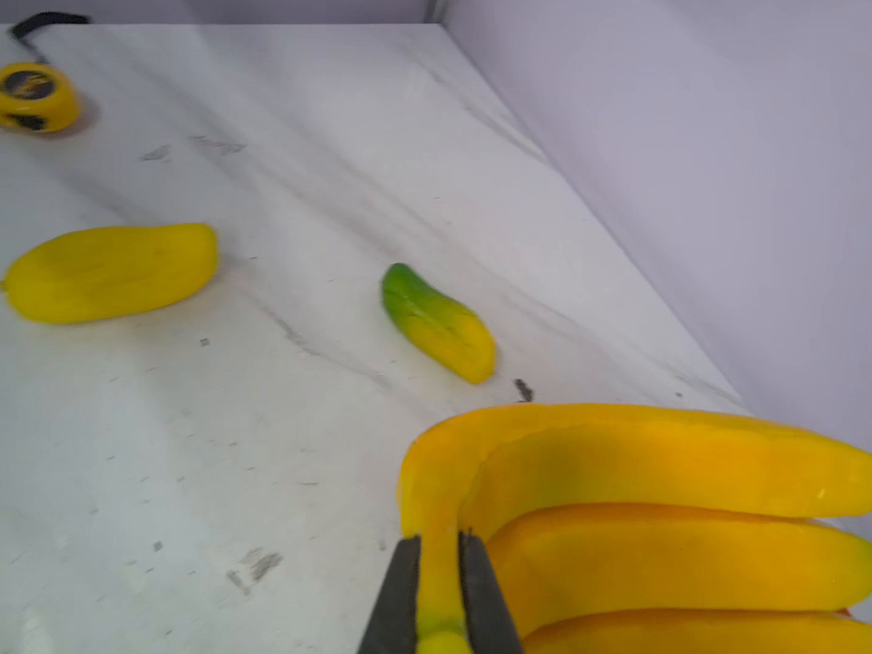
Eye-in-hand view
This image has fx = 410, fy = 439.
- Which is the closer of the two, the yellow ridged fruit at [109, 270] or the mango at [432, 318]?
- the yellow ridged fruit
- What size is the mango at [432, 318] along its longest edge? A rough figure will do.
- 115mm
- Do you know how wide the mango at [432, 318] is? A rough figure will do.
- 49mm
